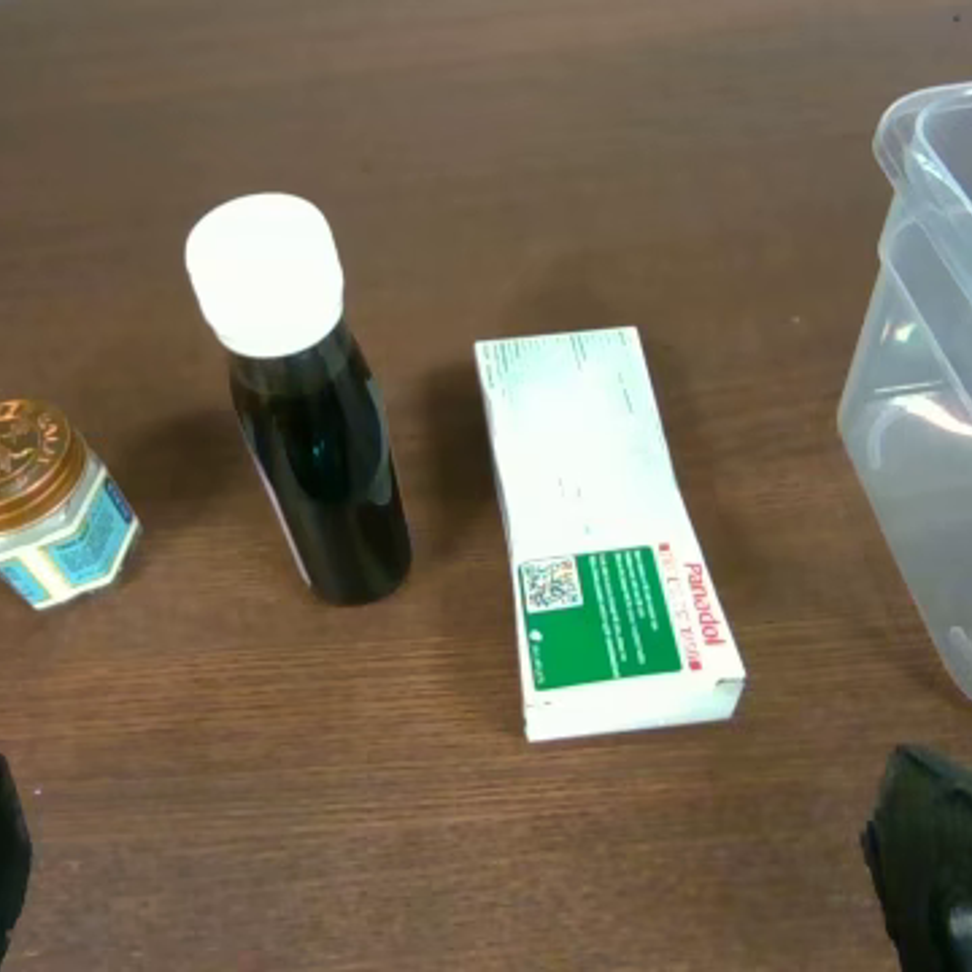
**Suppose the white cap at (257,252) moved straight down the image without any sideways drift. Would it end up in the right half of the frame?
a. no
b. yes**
a. no

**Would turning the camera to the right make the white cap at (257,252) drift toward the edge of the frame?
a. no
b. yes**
b. yes

